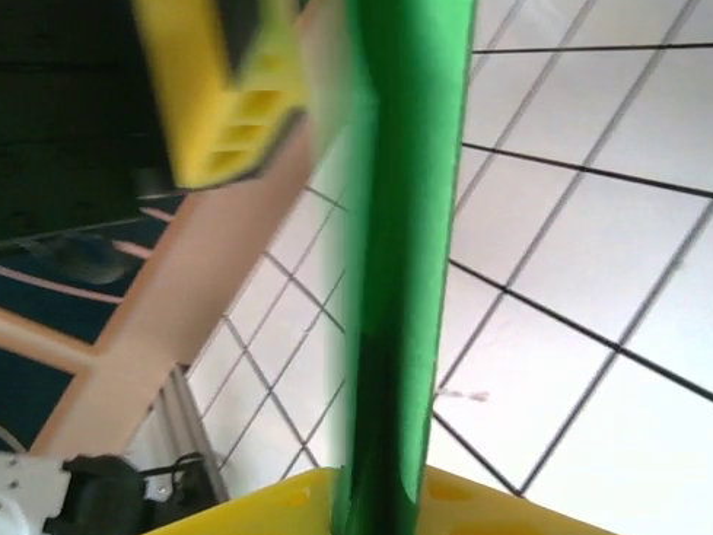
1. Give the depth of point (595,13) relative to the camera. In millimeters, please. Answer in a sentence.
Point (595,13) has a depth from the camera of 472 millimeters.
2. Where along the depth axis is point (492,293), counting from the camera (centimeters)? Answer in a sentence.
Along the camera's viewing axis, point (492,293) is 41.3 centimeters out.
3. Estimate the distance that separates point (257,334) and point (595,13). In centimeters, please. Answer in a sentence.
Going straight from point (257,334) to point (595,13) covers 46.2 centimeters.
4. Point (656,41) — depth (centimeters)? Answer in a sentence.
Point (656,41) appears at a camera distance of 40.5 centimeters.
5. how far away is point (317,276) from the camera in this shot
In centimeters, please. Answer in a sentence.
Measured from the camera, point (317,276) is 62.2 centimeters away.
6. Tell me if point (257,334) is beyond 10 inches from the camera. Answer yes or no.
Yes.
